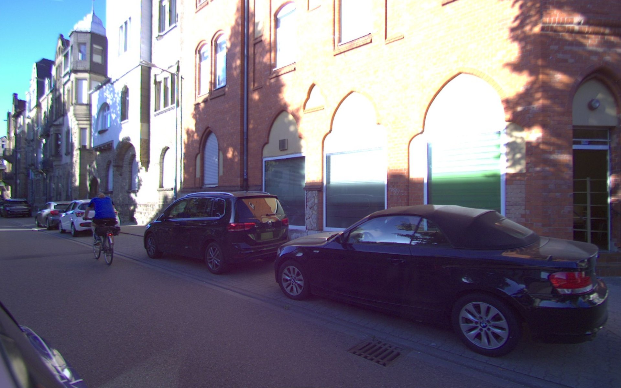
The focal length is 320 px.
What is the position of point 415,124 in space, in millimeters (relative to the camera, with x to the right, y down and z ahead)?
(2556, -1536, 7515)

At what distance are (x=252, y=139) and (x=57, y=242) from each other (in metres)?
8.12

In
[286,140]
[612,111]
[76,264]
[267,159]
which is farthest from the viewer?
[267,159]

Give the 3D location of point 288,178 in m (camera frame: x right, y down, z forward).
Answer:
(-2.84, -2.27, 52.66)

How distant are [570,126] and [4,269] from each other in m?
11.7

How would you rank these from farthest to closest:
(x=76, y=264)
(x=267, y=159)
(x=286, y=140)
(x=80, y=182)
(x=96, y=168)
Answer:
(x=80, y=182) > (x=96, y=168) > (x=267, y=159) > (x=286, y=140) > (x=76, y=264)

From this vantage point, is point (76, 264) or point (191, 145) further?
point (191, 145)

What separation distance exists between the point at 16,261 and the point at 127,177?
40.1 ft

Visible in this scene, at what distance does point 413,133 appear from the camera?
7533 millimetres

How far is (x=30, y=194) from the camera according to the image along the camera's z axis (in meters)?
39.4

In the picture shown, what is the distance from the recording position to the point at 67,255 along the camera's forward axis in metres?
8.84

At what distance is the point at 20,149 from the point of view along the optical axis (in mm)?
46315

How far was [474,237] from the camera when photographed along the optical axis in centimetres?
335

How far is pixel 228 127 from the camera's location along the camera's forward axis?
1204cm

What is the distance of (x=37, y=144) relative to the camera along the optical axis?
3680 centimetres

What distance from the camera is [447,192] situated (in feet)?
23.4

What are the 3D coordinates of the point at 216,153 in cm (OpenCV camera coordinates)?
(-359, -153, 1297)

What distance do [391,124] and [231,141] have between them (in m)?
6.24

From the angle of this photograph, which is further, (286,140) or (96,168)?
(96,168)

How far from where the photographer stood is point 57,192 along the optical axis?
31.8 metres

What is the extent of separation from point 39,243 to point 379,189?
26.3m

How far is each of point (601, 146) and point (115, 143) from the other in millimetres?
21709

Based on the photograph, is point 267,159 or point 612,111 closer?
point 612,111
